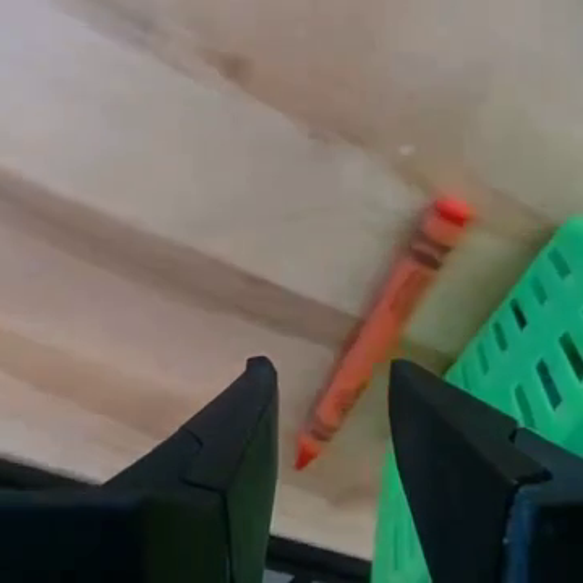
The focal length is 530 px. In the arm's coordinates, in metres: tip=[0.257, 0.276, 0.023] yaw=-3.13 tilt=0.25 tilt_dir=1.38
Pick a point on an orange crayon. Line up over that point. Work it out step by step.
Orange crayon: at (382, 329)
Going straight down, the gripper lands at: (339, 300)
Offset right in the picture ≈ 0.011 m
Offset up in the picture ≈ -0.006 m
Picture right, in the arm's axes = (cos(yaw), sin(yaw)) = (cos(-3.13), sin(-3.13)) = (-1.000, -0.012)
Picture up, in the arm's axes = (-sin(yaw), cos(yaw)) = (0.012, -1.000)
Move = offset right × picture right + offset up × picture up = 0.011 × (-1.000, -0.012) + (-0.006) × (0.012, -1.000) = (-0.011, 0.006) m
New position = tip + move = (0.257, 0.276) + (-0.011, 0.006) = (0.246, 0.282) m
Length of the move = √((-0.011)² + 0.006²) = 0.013 m
Lined up before the move (within 0.02 m)? 0.013 < 0.02, so yes
